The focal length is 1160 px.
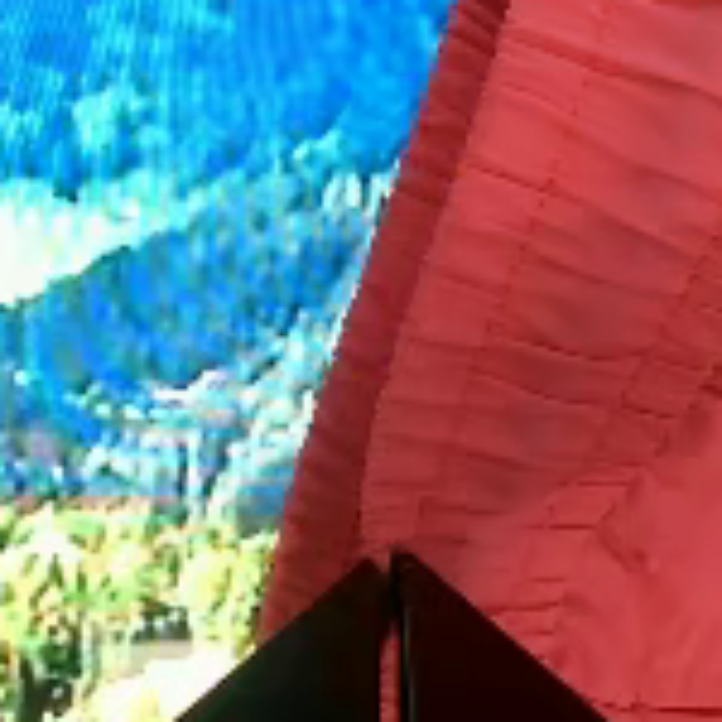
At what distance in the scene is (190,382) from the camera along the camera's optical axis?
0.223 meters

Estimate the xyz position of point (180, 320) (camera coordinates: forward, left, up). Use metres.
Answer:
(0.222, 0.035, 0.008)

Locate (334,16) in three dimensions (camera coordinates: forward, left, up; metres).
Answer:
(0.222, 0.005, 0.066)

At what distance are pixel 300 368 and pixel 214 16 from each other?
0.068 m

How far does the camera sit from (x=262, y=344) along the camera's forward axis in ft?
0.744

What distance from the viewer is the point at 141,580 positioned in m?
0.217

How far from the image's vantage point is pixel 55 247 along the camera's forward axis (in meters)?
0.214

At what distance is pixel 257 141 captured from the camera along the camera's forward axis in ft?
0.731

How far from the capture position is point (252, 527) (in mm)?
224

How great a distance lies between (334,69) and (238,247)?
0.127ft

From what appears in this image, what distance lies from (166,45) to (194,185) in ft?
0.085

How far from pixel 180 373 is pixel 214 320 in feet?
0.040

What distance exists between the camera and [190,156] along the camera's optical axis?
22.0 cm

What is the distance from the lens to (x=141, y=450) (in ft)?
0.720

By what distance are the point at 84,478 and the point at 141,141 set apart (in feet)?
0.210

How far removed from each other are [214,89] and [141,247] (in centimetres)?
3.3

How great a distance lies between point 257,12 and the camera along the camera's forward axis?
218 millimetres

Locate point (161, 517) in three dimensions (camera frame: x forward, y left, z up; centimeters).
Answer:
(21.9, 3.8, -3.0)
